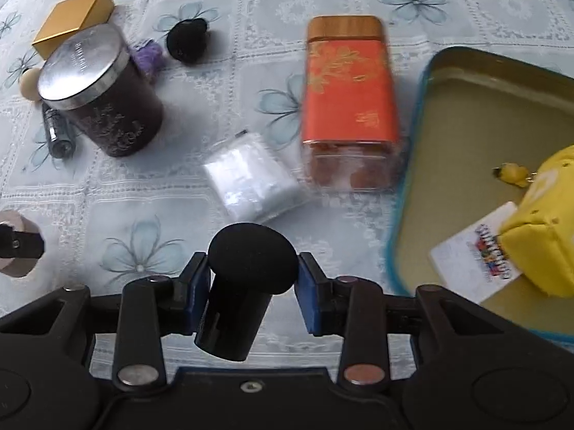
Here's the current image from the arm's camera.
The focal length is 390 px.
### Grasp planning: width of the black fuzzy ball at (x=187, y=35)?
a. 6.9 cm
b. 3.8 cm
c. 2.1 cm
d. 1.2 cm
b. 3.8 cm

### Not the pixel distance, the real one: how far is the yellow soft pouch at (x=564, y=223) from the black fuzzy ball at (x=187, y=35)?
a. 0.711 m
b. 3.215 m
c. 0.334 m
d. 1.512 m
c. 0.334 m

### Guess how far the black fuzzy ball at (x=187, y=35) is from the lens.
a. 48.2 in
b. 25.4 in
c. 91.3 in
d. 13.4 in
d. 13.4 in

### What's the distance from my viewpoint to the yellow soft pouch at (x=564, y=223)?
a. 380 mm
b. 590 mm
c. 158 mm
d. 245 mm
c. 158 mm

